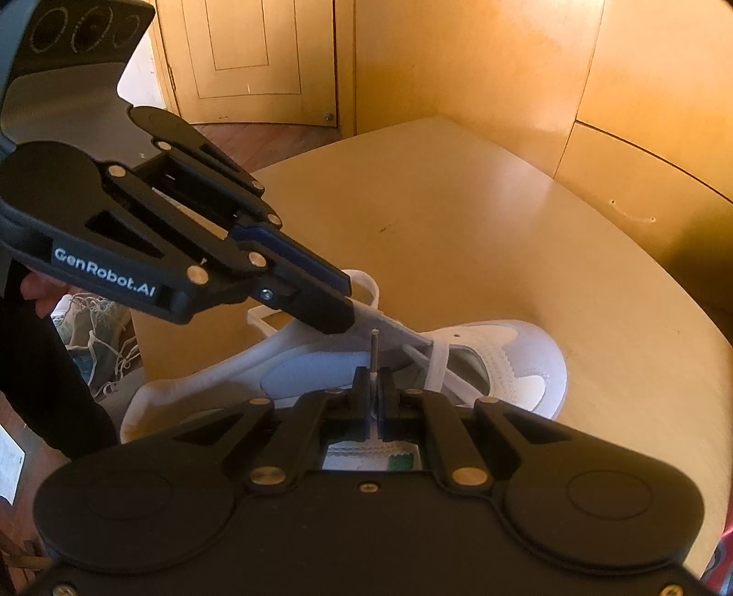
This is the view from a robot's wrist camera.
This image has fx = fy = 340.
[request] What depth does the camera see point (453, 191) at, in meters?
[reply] Close to 0.381 m.
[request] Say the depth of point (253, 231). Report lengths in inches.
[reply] The camera is 5.9 in from point (253, 231).
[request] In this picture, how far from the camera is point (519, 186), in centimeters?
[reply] It's roughly 39.2 cm from the lens.
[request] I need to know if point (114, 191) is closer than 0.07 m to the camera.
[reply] no
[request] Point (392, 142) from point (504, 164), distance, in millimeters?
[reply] My estimate is 164 mm.
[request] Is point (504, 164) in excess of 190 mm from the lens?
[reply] yes
